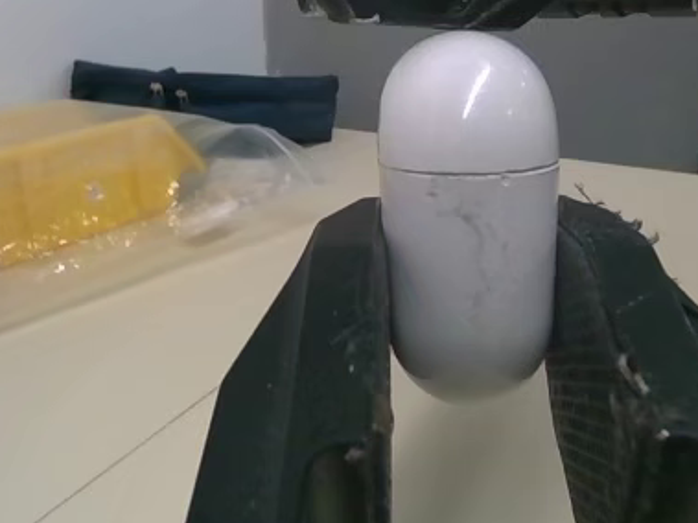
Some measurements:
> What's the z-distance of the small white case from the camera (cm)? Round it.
8cm.
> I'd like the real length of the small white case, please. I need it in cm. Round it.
4cm.
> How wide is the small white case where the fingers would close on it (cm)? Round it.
2cm.
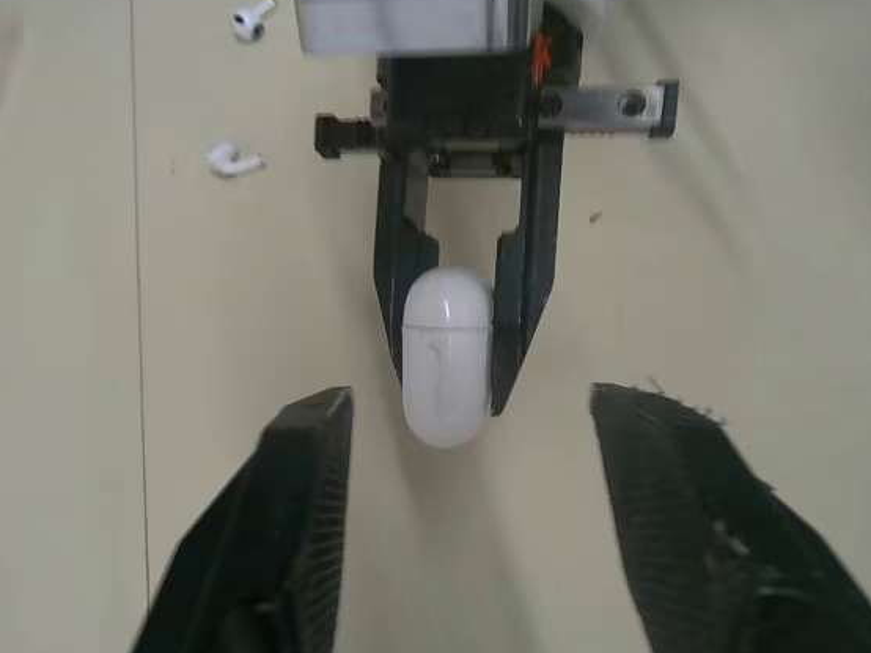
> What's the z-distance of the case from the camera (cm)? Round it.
15cm.
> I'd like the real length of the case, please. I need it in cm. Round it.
5cm.
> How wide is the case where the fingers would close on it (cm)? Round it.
2cm.
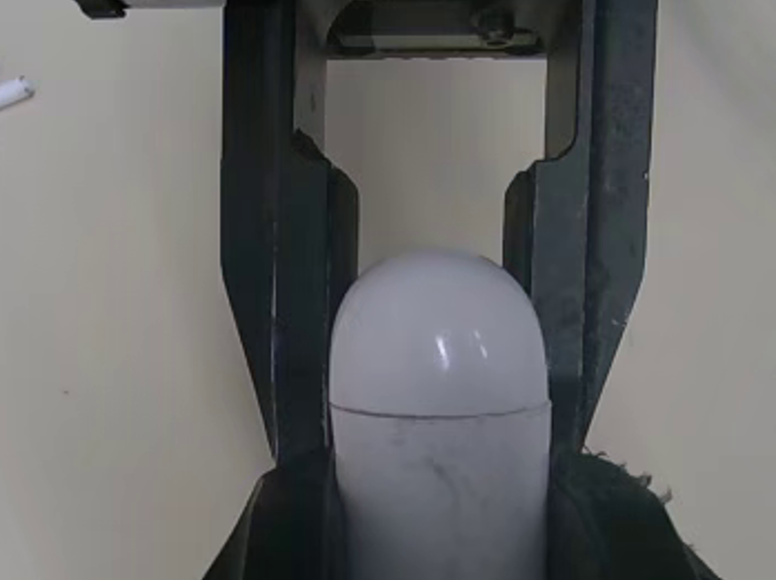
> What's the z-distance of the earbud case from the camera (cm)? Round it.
8cm.
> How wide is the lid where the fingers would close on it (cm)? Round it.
2cm.
